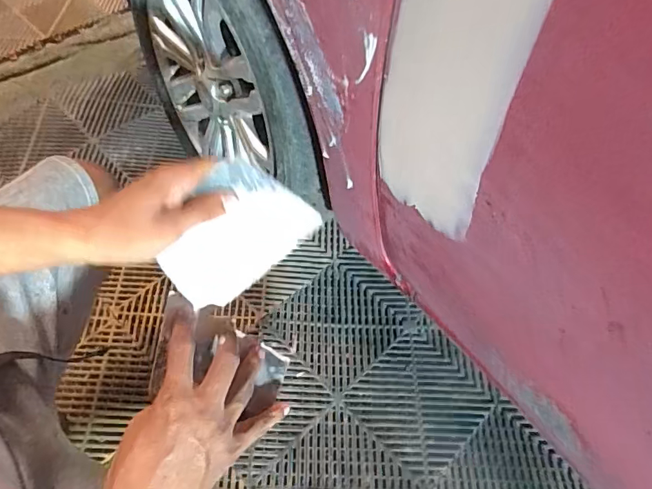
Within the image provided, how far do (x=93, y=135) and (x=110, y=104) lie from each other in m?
0.099

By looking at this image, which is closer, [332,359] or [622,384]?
[622,384]

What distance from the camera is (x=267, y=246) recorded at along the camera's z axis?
43.0 centimetres

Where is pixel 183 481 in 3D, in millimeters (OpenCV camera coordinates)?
(-105, 175, 337)

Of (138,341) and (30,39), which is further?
(30,39)

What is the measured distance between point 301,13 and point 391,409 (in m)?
0.641

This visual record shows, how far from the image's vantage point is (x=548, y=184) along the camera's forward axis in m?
0.327

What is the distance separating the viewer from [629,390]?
1.180ft

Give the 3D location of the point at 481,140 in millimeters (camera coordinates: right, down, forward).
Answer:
(123, -82, 372)

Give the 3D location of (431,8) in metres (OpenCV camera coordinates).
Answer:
(0.078, -0.175, 0.346)

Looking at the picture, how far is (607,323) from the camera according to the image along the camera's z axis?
34.8cm

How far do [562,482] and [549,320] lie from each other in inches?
20.72

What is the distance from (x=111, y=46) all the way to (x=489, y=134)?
4.320 feet

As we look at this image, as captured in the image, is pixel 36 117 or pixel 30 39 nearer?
pixel 36 117

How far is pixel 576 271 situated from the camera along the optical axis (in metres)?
0.343

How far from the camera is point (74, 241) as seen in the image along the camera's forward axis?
0.361 m

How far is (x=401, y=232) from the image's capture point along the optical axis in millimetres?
544

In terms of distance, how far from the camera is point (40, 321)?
505mm

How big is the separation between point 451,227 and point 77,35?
132.6 cm

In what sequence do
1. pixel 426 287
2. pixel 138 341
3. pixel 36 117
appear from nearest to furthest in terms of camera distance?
pixel 426 287 < pixel 138 341 < pixel 36 117

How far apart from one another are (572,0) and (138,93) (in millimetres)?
1122

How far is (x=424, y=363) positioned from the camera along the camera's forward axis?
0.859m

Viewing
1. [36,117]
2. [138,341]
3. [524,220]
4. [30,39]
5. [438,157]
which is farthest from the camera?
[30,39]
